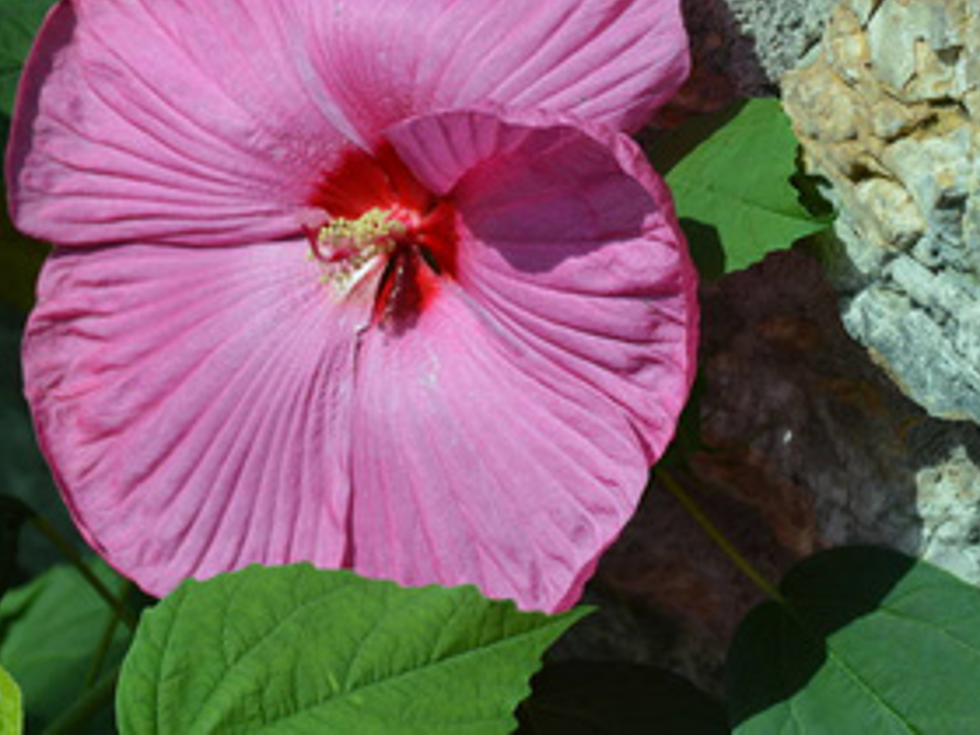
Could you tell me the width of the ruffled petal located at <523, 362>, in m? A rough figure will do. Leave out the unit. 0.08
The ruffled petal located at <523, 362> length, in m? A rough figure will do. Leave out the unit. 0.12
Length of the straight line joining the ruffled petal located at <523, 362> and the large pink flower located at <358, 218>, in m? A rough figure will do. Leave out the unit. 0.07
What's the camera depth reading for the ruffled petal located at <523, 362>, in m? A rough figure will do. Leave out the unit. 0.69
